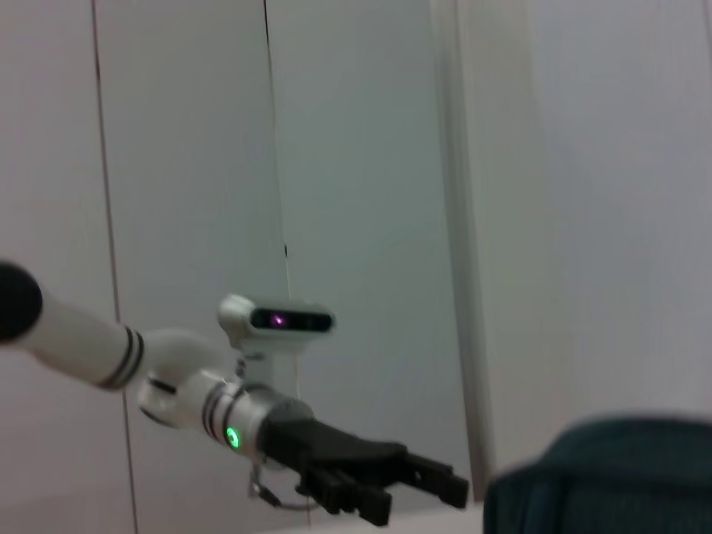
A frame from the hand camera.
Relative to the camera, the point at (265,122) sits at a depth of 1.49 m.
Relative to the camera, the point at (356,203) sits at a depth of 1.46 m.
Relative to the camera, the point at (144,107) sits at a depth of 1.50 m.
